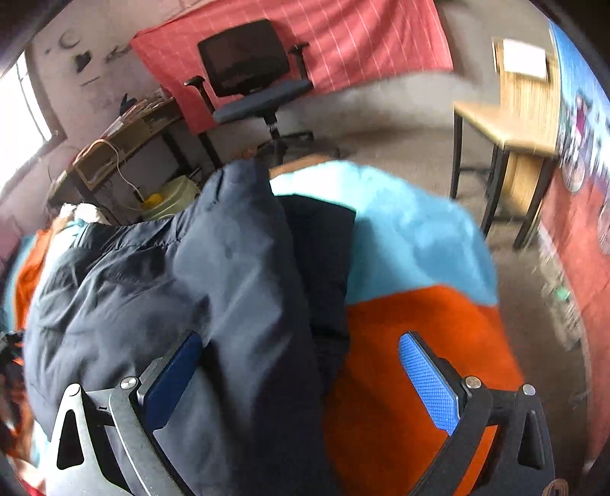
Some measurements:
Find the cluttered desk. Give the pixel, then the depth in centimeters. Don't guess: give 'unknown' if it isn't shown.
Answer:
(126,141), 76.0 cm
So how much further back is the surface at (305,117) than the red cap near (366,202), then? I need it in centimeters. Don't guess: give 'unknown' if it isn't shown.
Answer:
unknown
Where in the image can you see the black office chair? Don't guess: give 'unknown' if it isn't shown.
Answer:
(251,76)
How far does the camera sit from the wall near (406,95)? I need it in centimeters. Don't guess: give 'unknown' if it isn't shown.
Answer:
Approx. 109.9 cm
